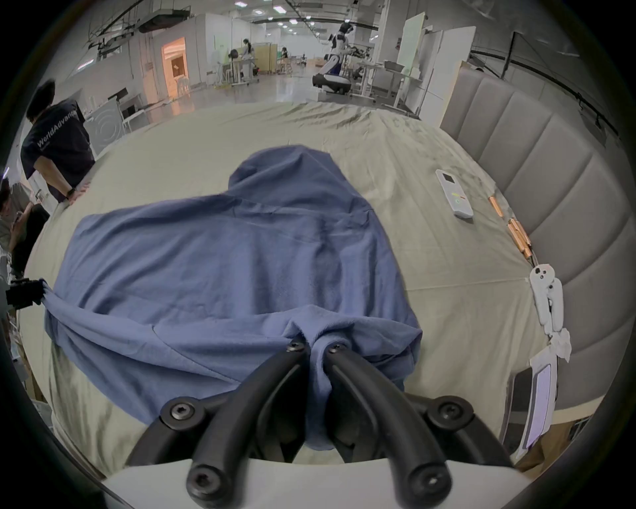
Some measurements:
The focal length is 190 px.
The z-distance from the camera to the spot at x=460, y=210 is 27.2cm.
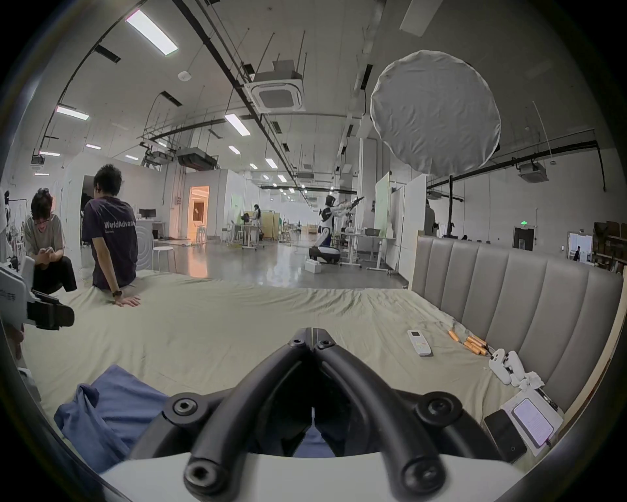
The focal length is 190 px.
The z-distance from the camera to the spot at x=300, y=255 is 501.1cm.
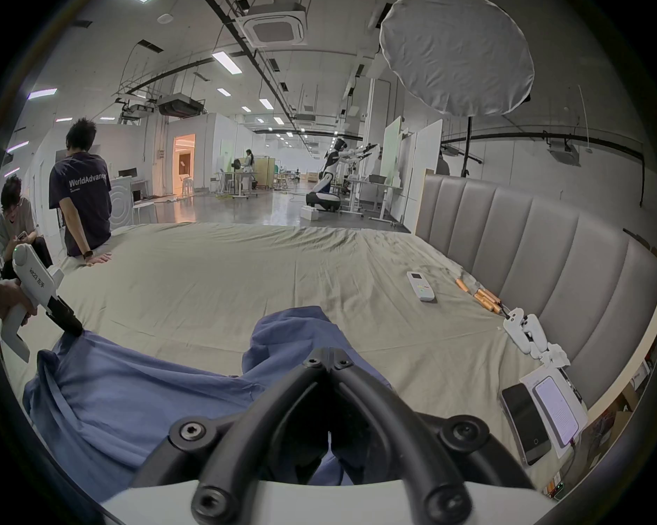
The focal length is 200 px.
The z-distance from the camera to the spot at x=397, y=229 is 333.1cm.
